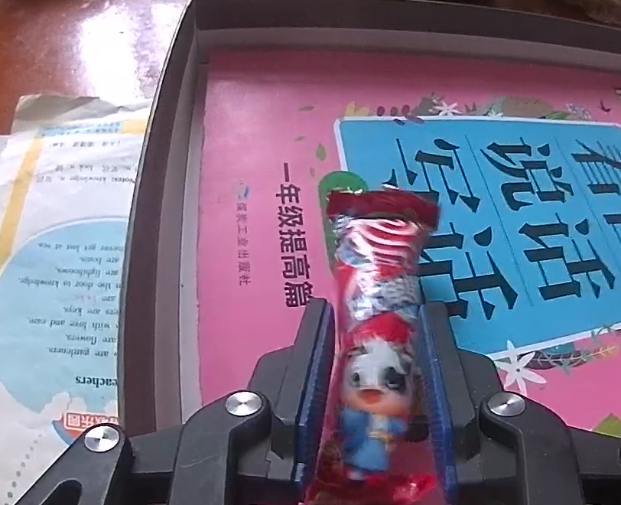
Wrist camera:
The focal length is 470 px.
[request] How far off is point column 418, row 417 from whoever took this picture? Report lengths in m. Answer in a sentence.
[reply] The distance from the camera to point column 418, row 417 is 0.113 m.
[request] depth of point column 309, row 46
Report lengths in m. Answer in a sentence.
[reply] From the viewpoint of this photo, point column 309, row 46 is 0.219 m away.
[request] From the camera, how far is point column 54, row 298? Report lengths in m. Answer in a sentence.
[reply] Seen from the camera, point column 54, row 298 lies at a depth of 0.156 m.
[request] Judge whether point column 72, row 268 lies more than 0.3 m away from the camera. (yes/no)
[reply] no
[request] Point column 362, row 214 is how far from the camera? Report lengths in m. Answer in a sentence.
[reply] Judging by eye, point column 362, row 214 is 0.152 m from the camera.
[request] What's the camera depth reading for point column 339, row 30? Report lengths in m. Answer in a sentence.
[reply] The distance from the camera to point column 339, row 30 is 0.216 m.
